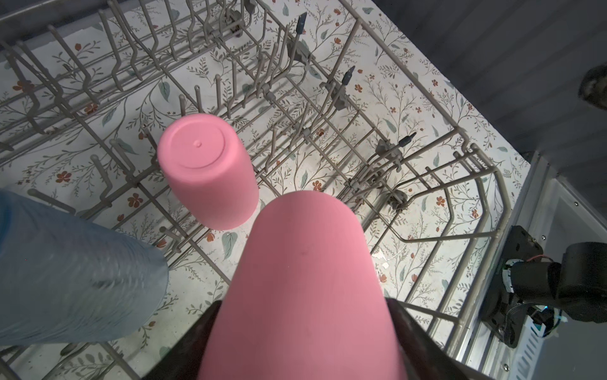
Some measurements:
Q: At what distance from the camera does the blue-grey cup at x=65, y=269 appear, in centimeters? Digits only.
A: 12.1
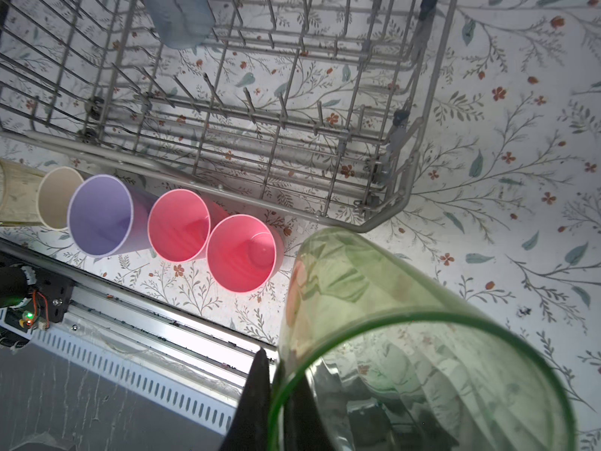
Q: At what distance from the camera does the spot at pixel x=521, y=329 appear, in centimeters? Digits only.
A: 32.7
